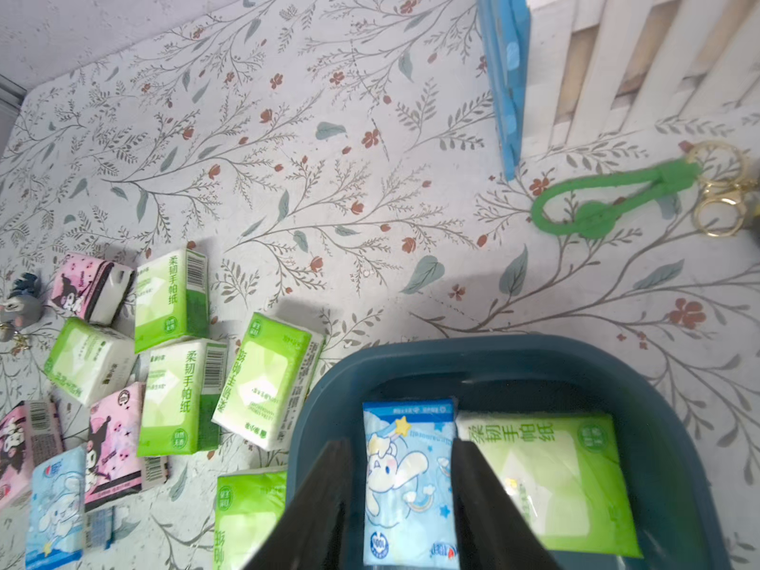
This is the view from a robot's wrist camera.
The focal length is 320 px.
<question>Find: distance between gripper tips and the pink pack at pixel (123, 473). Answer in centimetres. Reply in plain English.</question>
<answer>Distance is 25.0 cm.</answer>
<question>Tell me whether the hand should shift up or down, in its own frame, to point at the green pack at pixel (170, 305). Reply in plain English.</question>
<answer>In the gripper's own frame, pointing straight at the green pack at pixel (170, 305) requires the gripper to move down.</answer>
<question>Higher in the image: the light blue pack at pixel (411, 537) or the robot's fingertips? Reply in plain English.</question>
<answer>The robot's fingertips are higher in the image.</answer>
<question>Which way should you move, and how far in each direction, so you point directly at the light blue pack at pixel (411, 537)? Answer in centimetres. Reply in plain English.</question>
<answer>0.5 cm to the right and 8.6 cm down to line up with the light blue pack at pixel (411, 537).</answer>
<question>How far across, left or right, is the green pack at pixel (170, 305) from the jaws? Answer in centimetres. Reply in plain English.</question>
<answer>That's 18.5 cm to the left.</answer>
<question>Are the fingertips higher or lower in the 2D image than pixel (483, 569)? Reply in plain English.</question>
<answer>The fingertips are higher in the 2D image.</answer>
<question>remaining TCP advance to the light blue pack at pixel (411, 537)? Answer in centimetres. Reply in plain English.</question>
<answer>I'd say 2.4 cm.</answer>
